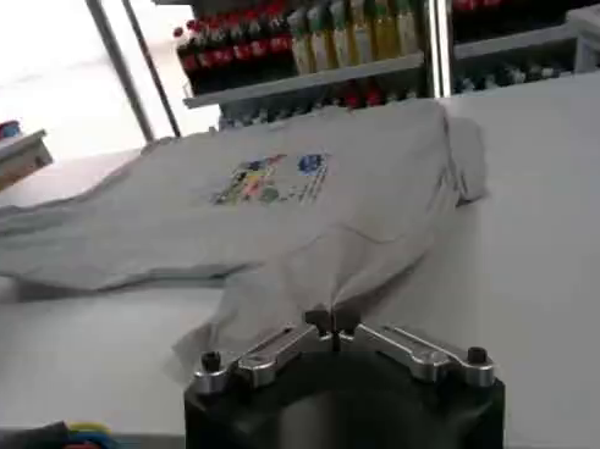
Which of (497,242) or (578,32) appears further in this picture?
(578,32)

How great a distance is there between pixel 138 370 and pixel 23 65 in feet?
9.07

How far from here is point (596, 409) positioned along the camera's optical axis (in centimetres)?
19.0

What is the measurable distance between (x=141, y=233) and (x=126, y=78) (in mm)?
2098

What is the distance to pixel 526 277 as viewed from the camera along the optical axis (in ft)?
0.92

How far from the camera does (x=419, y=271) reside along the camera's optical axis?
311 millimetres

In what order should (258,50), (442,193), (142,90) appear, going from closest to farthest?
(442,193)
(258,50)
(142,90)

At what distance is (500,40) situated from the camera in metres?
1.20

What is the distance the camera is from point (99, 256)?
44.1cm

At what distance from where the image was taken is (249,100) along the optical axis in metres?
1.73

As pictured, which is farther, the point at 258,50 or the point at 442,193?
the point at 258,50

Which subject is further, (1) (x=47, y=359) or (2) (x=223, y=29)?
(2) (x=223, y=29)

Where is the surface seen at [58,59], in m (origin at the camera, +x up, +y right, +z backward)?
(0.925, -1.352, -2.338)

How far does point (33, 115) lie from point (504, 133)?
286.5cm

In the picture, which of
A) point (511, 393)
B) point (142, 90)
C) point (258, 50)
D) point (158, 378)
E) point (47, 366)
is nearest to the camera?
point (511, 393)

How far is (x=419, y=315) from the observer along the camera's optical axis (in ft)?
0.89

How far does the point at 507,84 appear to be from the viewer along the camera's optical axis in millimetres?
1293

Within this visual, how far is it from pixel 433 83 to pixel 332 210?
3.352ft

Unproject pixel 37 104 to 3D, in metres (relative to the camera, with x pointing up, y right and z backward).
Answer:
(0.726, -1.585, -2.526)

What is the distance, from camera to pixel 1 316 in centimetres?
40.8

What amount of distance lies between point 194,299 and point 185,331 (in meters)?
0.04

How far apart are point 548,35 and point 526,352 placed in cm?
126.9

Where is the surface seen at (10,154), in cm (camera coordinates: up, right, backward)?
(21.1, -87.4, -126.4)
